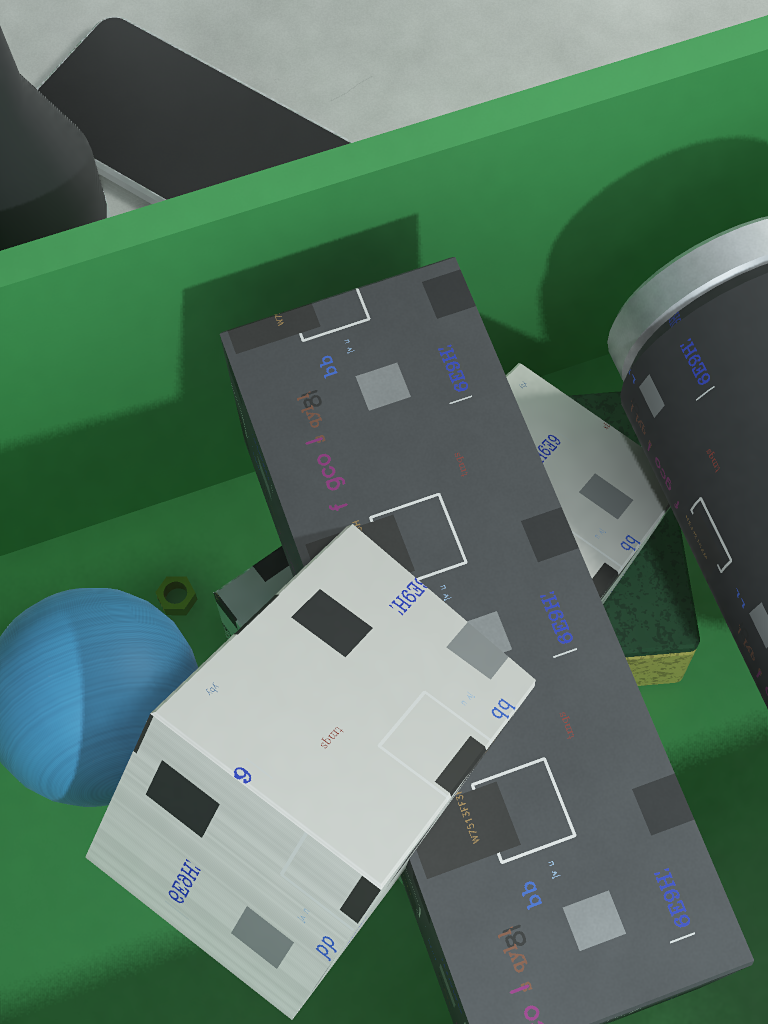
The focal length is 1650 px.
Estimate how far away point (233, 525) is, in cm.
62.1
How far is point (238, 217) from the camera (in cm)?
48.1
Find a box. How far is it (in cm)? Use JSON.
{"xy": [582, 766], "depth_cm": 42.6}
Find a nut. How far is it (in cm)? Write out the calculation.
Location: (172, 585)
Opposite edges: (167, 576), (185, 614)
Apparent size = √((185 − 167)² + (614 − 576)²) = 42 px
True size ≈ 1.6 cm
Depth = focal length × true size ÷ apparent size = 1650 × 1.6 ÷ 42 = 62.9 cm
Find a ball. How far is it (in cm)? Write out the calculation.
Location: (84, 689)
Opposite edges: (16, 778), (135, 596)
Apparent size = √((135 − 16)² + (778 − 596)²) = 217 px
True size ≈ 5.7 cm
Depth = focal length × true size ÷ apparent size = 1650 × 5.7 ÷ 217 = 43.3 cm
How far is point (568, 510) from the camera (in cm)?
48.9
